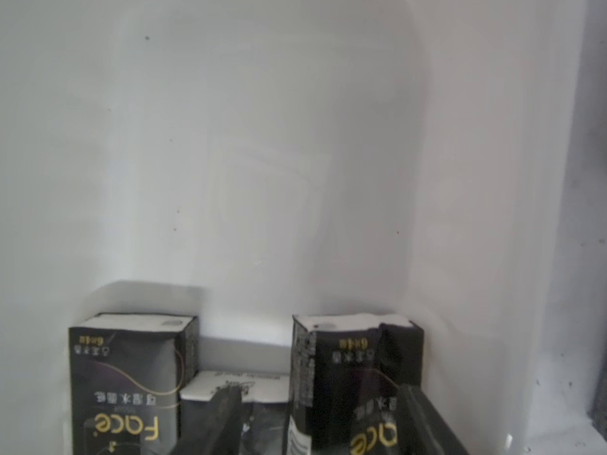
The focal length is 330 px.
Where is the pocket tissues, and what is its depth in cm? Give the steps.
Position in the image: (127, 382)
Opposite edges: (71, 402), (178, 402)
Span in pixels = 178 - 71 = 107 px
True span: about 4.3 cm
Distance = focal length * true span / span in pixels = 330 * 4.3 / 107 = 13.3 cm
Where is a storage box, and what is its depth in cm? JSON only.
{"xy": [268, 128], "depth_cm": 13.8}
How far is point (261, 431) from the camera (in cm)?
12.1
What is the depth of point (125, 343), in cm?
12.5
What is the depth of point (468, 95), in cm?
12.8
